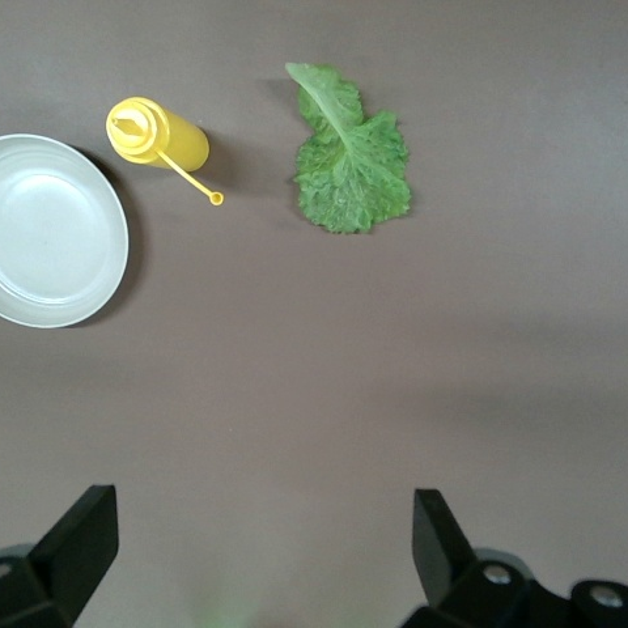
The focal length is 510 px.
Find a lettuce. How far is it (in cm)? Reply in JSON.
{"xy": [349, 155], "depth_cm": 48.3}
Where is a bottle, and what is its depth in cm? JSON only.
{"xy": [158, 134], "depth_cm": 37.5}
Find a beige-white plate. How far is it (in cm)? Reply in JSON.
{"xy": [35, 229], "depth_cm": 53.6}
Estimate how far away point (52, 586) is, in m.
0.113
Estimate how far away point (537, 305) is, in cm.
52.6
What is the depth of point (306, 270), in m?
0.534
